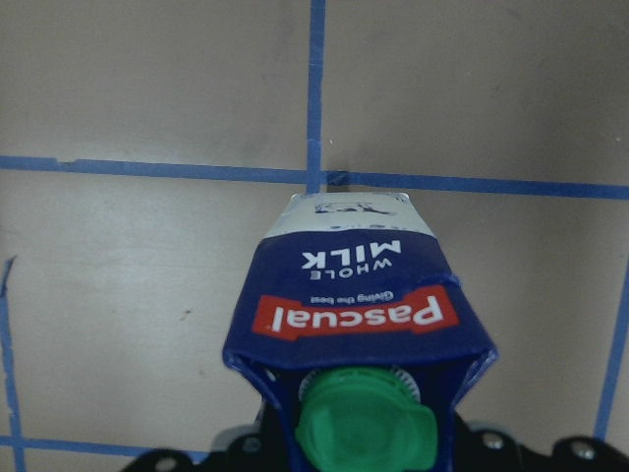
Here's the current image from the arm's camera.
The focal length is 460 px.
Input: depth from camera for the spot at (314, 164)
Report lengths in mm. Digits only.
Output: 323
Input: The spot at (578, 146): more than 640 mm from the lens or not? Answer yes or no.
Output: No.
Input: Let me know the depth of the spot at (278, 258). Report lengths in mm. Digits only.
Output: 171
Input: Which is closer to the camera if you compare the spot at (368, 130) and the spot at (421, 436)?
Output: spot at (421, 436)
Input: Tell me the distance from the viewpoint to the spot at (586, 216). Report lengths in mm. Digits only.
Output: 322
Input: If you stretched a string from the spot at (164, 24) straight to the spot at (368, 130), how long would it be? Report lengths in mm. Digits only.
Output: 155
